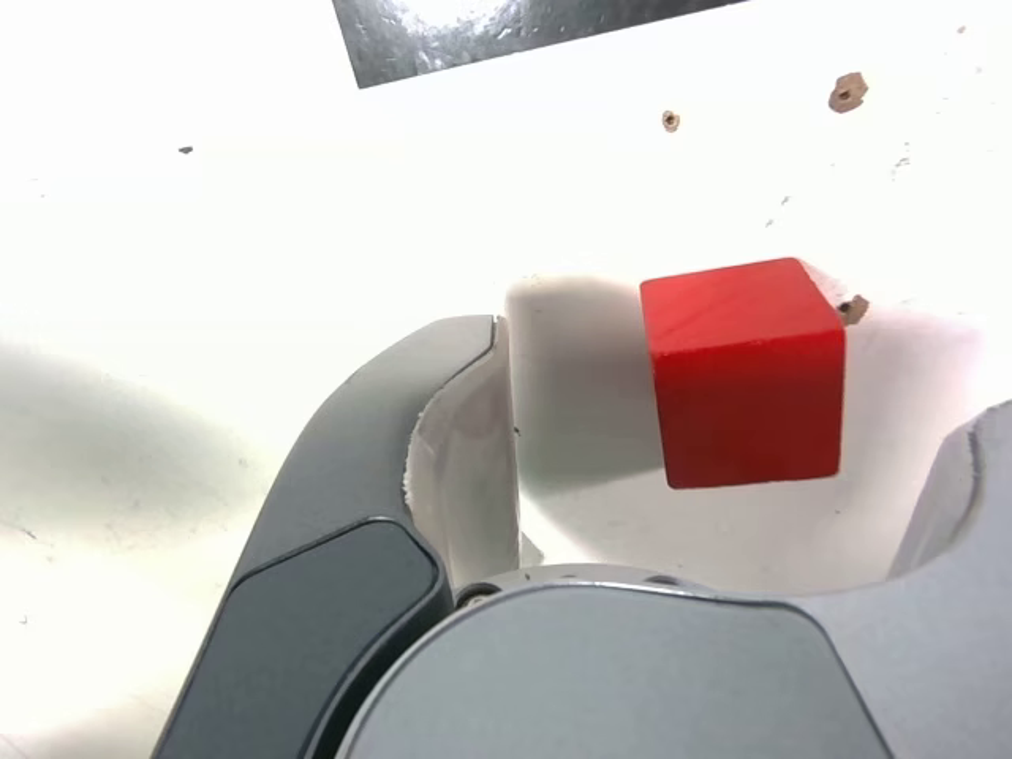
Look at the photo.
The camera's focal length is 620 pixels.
In reality, the small matte red cube is 39 millimeters wide.
